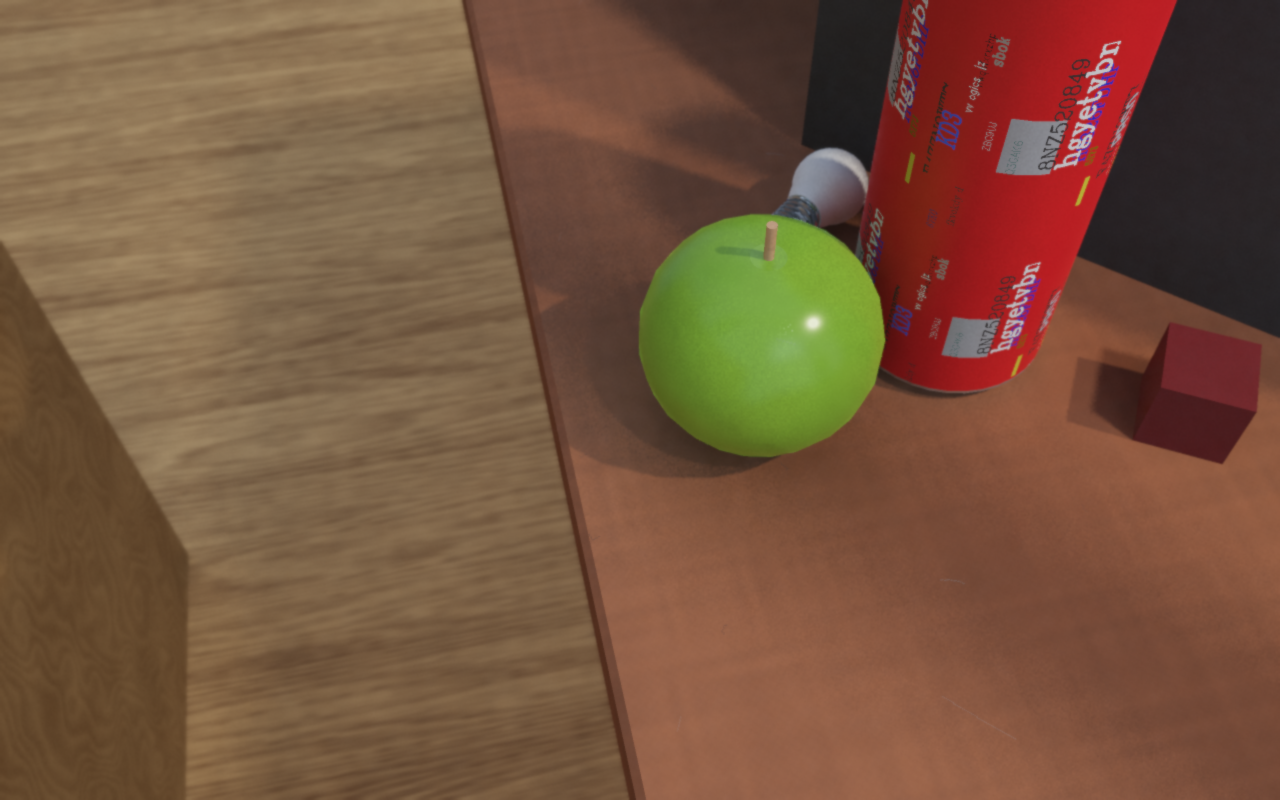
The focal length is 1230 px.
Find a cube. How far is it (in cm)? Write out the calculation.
Position in the image: (1198, 393)
Edge pixels: (1184, 453), (1214, 333)
Apparent span = √((1214 − 1184)² + (453 − 333)²) = 124 px
Real span ≈ 3.1 cm
Distance = focal length × real span ÷ apparent span = 1230 × 3.1 ÷ 124 = 30.8 cm
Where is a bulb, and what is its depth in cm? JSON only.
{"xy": [826, 189], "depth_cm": 34.6}
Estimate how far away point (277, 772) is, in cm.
104.4
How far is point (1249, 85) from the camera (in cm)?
29.1
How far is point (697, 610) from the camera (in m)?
0.287
